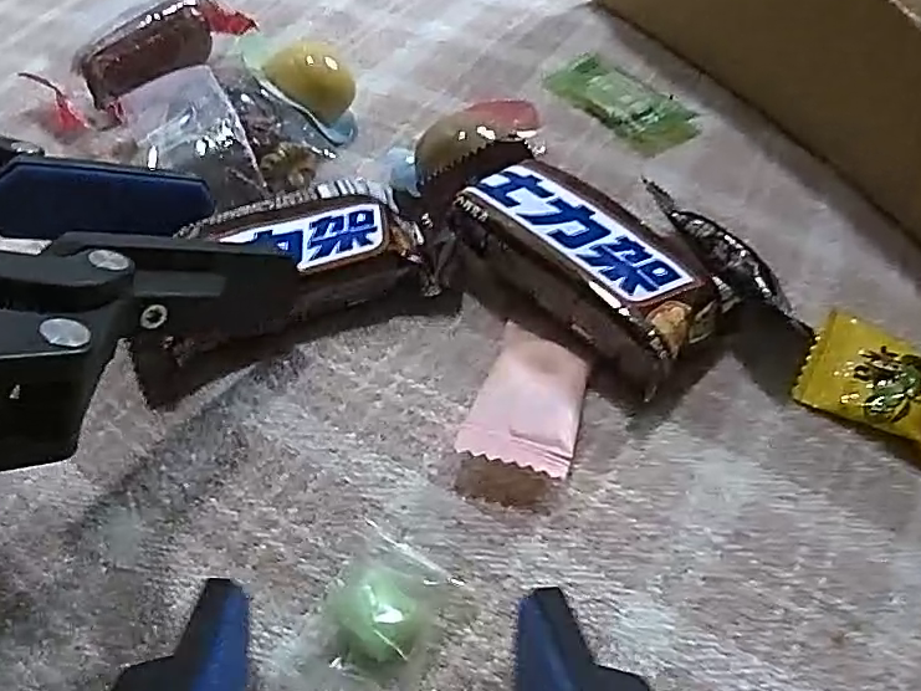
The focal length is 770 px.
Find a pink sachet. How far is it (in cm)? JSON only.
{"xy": [523, 399], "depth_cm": 15.2}
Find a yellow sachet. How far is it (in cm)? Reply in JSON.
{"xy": [898, 389], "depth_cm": 14.0}
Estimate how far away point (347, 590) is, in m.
0.14
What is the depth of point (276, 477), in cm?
15.4
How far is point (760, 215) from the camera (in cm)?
18.4
